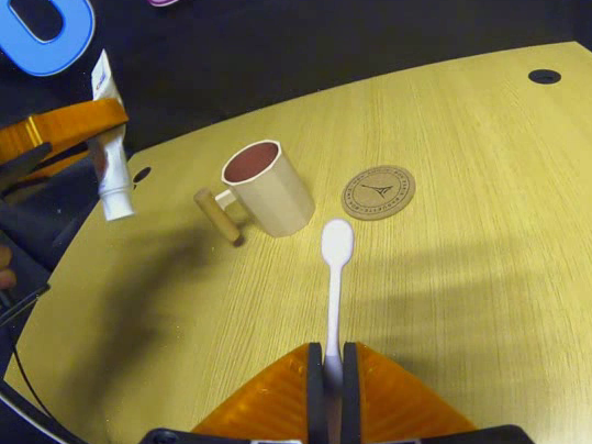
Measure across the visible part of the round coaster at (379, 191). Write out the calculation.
True span ≈ 9.1 cm
Edges: (342, 202), (415, 183)
Span in the image = √((415 − 342)² + (202 − 183)²) = 75 px
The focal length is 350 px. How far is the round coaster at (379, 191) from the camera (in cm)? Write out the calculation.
Distance = focal length × true span / span in the image = 350 × 9.1 / 75 = 42.5 cm
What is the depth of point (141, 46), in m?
0.561
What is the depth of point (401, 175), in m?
0.425
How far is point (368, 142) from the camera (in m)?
0.501
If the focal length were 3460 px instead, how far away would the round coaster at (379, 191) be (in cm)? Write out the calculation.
Distance = focal length × true span / span in the image = 3460 × 9.1 / 75 = 419.8 cm
